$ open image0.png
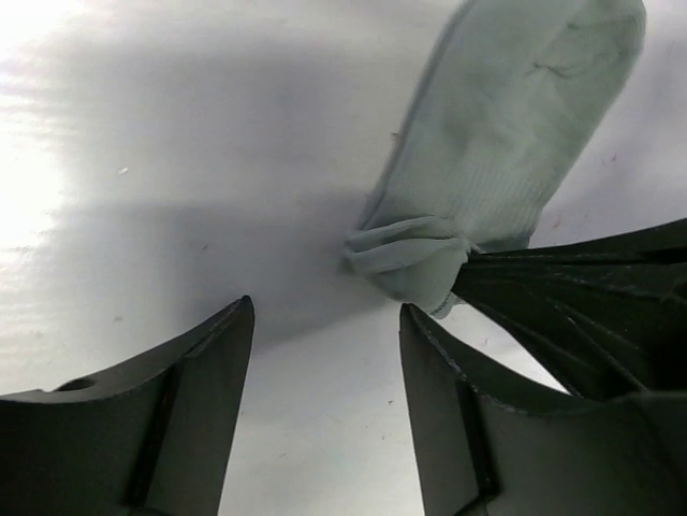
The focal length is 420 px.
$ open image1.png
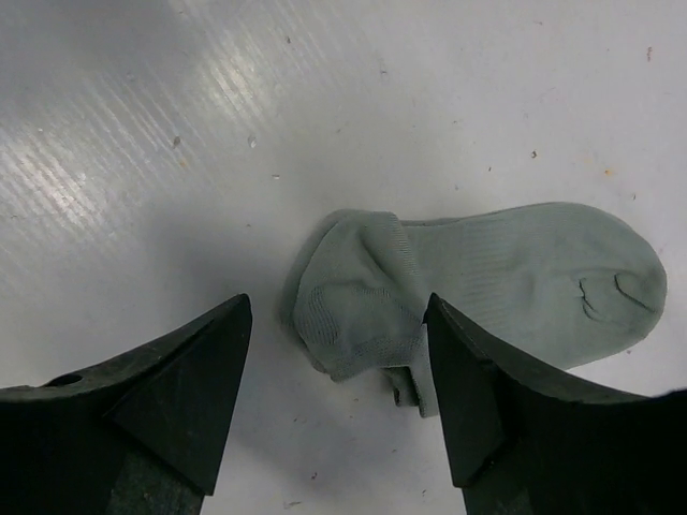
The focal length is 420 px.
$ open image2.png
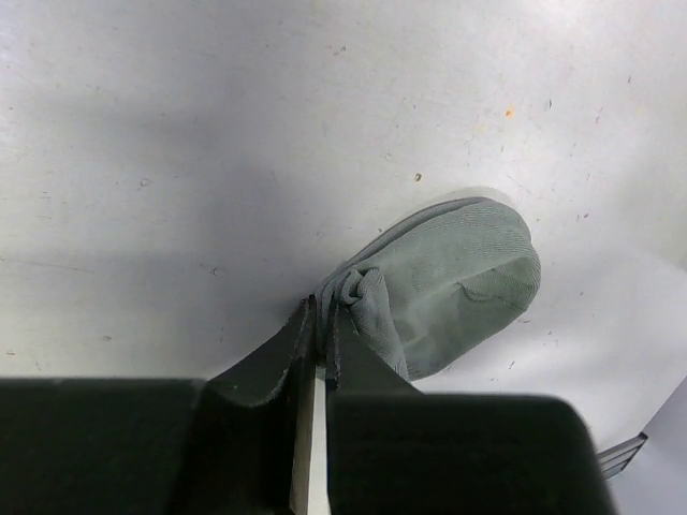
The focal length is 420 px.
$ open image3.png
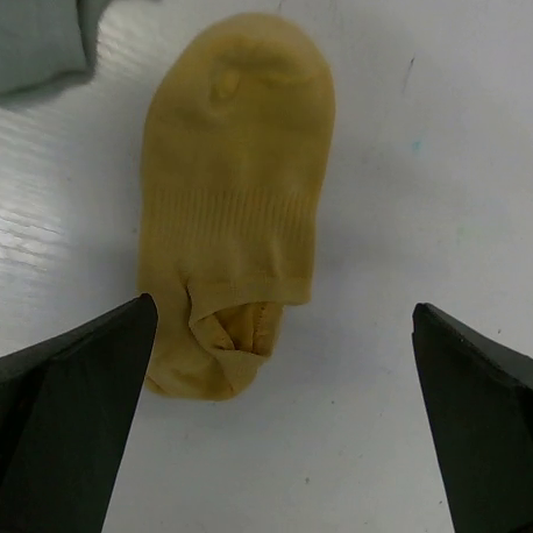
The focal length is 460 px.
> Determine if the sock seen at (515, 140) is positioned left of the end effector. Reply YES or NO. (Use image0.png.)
NO
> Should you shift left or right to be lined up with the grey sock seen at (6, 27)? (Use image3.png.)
left
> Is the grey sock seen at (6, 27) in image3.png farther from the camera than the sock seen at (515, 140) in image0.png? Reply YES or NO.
NO
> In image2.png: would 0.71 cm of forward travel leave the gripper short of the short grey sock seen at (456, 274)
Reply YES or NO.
YES
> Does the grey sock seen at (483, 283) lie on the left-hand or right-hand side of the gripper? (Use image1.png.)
right
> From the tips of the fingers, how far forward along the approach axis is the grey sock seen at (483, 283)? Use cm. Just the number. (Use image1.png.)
2.7
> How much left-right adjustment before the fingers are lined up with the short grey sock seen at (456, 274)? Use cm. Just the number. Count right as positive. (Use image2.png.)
+5.0
